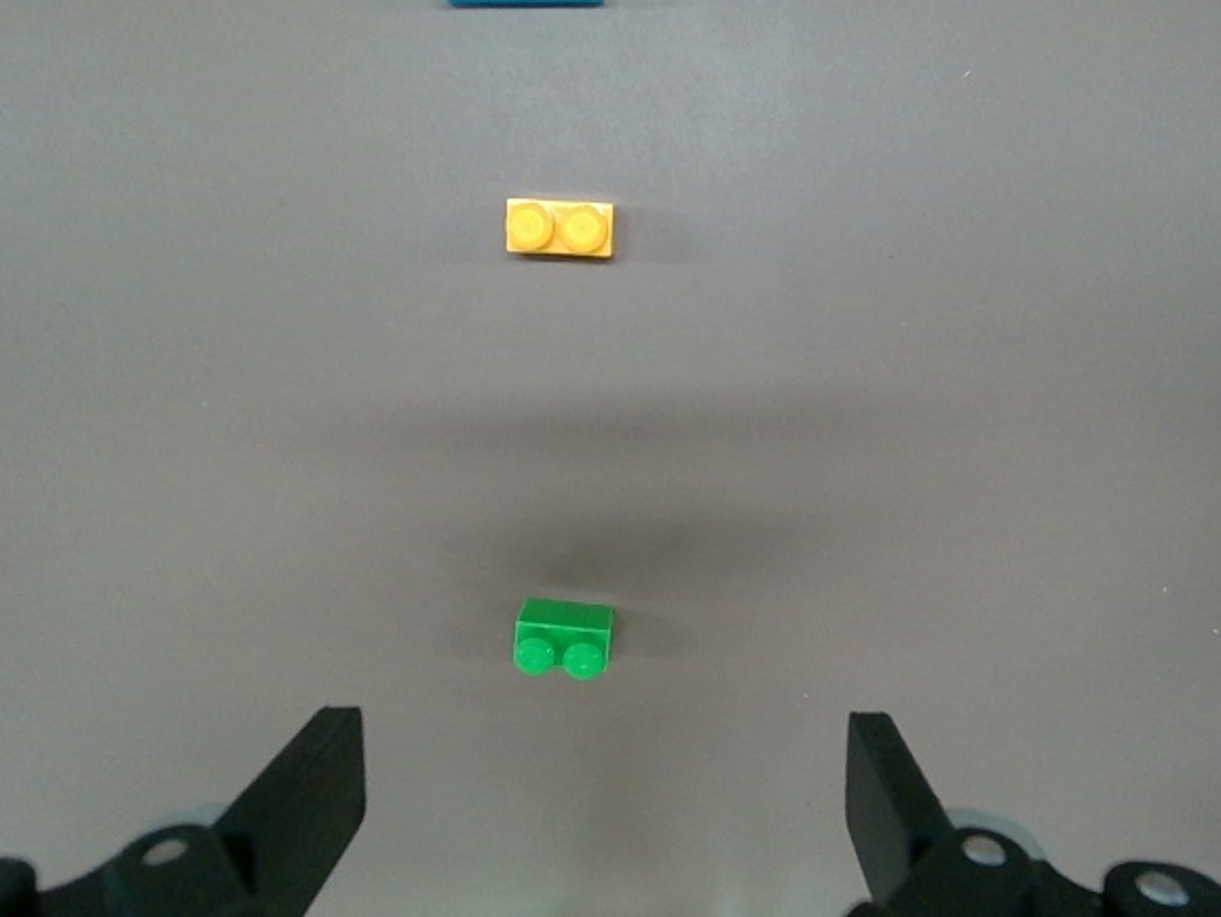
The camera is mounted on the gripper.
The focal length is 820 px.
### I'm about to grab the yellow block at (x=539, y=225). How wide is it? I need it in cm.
It's about 3.1 cm across.

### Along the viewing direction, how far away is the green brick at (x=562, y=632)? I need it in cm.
Approximately 53.9 cm.

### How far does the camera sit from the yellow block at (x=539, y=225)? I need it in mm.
476 mm from the camera.

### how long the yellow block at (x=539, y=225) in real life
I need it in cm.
6.2 cm.

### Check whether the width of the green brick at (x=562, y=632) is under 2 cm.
no

